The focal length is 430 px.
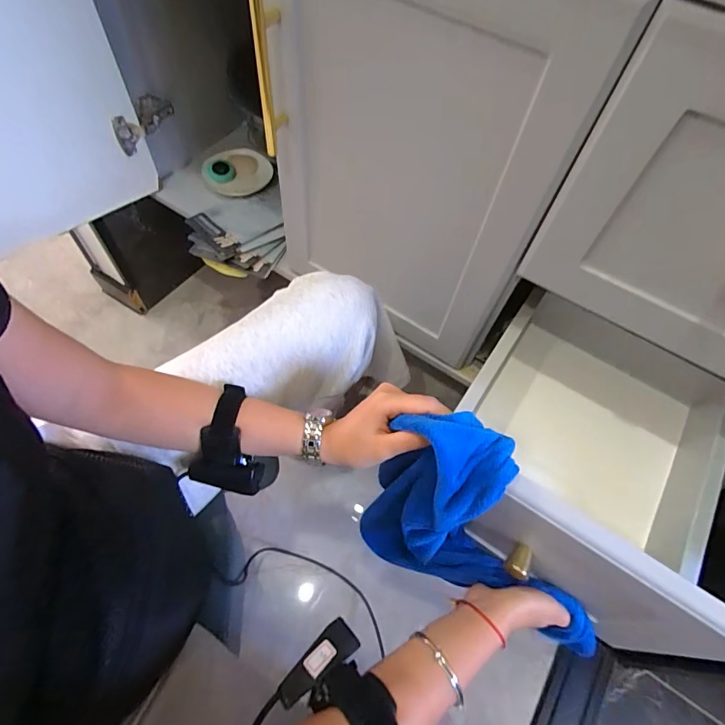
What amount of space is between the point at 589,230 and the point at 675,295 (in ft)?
0.298

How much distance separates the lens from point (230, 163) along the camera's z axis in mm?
806

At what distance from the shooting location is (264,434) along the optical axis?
1.331 ft

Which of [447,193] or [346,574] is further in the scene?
[346,574]

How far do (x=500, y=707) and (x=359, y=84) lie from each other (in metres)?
0.902

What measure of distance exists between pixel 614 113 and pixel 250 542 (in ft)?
2.552

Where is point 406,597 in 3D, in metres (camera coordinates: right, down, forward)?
(0.074, 0.393, 0.720)

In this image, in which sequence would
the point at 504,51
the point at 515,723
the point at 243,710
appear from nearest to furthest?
the point at 504,51
the point at 243,710
the point at 515,723

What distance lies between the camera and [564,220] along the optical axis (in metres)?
0.380

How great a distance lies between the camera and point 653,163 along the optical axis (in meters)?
0.309

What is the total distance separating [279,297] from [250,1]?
26.3 cm

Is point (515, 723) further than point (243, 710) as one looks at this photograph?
Yes

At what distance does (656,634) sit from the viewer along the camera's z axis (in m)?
0.378

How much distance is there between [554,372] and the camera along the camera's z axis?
23.23 inches

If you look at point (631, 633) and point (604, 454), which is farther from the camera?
point (604, 454)

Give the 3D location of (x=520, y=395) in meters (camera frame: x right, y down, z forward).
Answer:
(0.205, 0.043, 0.561)

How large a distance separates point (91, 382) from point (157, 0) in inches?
20.93

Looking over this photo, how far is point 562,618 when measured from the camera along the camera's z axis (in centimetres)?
42.0

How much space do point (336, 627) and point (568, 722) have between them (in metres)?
0.598

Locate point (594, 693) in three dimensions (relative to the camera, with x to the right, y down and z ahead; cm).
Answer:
(38.2, 54.5, 71.2)

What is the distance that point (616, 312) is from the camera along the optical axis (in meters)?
0.413

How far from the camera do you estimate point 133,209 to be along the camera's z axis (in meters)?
0.827

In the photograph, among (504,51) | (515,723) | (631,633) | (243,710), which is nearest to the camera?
(504,51)
